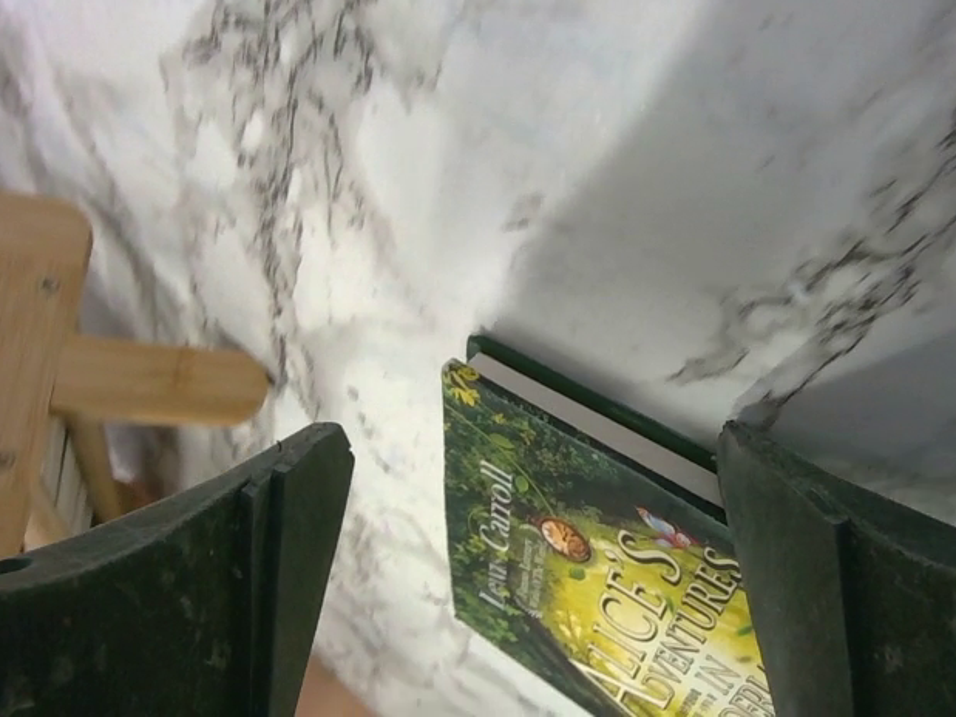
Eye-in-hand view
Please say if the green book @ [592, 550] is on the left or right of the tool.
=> Right
